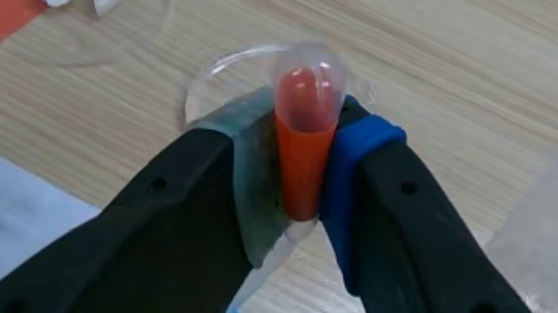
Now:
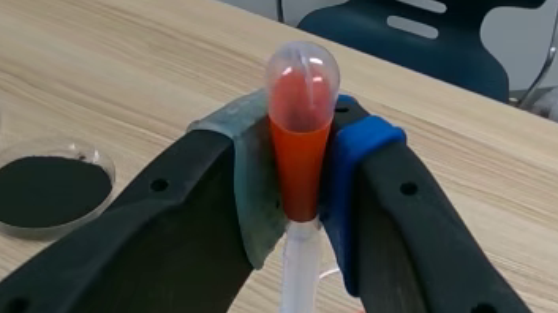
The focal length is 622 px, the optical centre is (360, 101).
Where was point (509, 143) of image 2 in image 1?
out of view
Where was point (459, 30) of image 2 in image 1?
out of view
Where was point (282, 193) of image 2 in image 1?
on the gripper
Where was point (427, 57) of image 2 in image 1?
out of view
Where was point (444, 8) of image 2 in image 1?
out of view
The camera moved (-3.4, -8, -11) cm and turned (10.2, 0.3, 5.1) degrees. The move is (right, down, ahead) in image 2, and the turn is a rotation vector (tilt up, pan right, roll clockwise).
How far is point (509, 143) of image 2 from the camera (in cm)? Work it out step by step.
In image 1: out of view, so can't triangulate
Estimated depth ≈ 57.4 cm
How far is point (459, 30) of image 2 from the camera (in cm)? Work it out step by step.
In image 1: out of view, so can't triangulate
Estimated depth ≈ 123.3 cm
